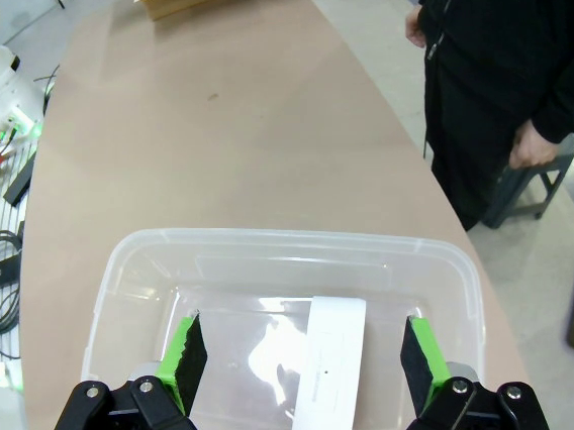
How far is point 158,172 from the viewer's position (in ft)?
1.623

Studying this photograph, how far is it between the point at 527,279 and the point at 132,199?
1362mm

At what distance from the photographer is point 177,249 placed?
33.8 cm

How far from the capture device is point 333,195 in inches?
17.26

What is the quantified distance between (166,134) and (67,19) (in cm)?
374.8

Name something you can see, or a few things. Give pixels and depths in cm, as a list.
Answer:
- bare clock [330,373]: 27.4 cm

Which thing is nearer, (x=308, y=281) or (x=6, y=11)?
(x=308, y=281)

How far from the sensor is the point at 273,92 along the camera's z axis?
0.540 meters

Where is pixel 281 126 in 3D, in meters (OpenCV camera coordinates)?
(-0.008, -0.123, 0.503)

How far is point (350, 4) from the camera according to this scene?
7.151 ft

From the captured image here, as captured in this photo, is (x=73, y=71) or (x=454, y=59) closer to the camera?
(x=454, y=59)

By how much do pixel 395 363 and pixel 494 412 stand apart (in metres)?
0.280

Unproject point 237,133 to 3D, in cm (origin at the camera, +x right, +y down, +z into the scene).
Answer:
(-6.9, -11.5, 50.7)

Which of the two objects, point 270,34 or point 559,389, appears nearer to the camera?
point 270,34

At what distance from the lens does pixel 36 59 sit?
2661mm

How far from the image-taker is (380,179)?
0.440 m

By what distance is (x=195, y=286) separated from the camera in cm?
40.4

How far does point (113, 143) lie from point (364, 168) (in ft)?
1.277
